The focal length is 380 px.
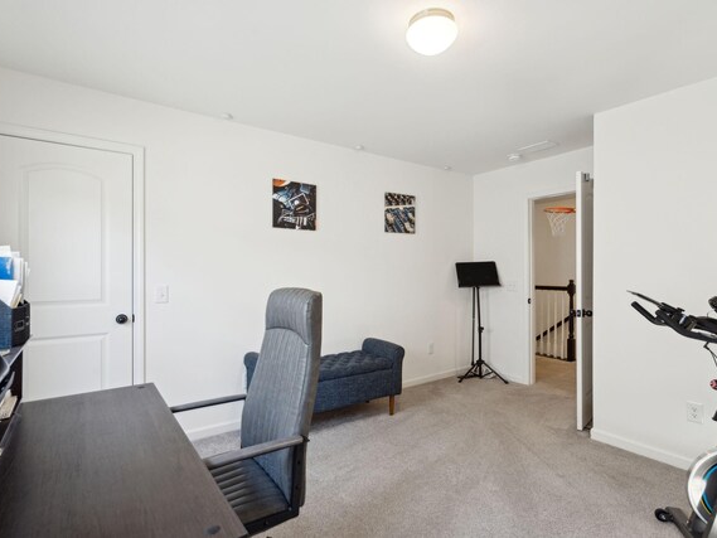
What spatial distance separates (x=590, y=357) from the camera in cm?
312

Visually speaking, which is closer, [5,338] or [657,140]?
[5,338]

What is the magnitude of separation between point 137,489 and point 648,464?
296 centimetres

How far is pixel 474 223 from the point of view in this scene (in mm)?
4771

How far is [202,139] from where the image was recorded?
2.93 m

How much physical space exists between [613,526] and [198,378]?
2.72 metres

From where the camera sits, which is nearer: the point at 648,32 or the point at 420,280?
the point at 648,32

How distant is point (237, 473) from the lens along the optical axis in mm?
1497

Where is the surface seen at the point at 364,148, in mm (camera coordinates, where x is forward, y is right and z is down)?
(3708, 63, -1173)

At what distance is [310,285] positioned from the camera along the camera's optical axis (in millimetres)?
3484

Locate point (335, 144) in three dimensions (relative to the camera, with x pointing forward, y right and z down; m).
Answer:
(3.61, -0.21, -1.18)

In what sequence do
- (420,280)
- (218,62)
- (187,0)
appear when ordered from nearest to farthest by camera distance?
(187,0), (218,62), (420,280)

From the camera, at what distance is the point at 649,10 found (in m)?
1.70

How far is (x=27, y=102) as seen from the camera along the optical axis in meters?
2.35

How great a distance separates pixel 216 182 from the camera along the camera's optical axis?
2990mm

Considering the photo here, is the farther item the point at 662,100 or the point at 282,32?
the point at 662,100

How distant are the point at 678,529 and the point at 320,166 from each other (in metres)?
3.38

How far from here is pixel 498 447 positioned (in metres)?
2.72

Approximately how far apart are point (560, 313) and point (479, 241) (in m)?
2.18

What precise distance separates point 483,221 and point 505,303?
102 cm

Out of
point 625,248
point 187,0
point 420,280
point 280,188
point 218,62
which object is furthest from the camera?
point 420,280

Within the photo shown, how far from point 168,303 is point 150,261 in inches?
12.6

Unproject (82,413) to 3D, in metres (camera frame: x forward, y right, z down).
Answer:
(1.43, -1.02, 0.54)
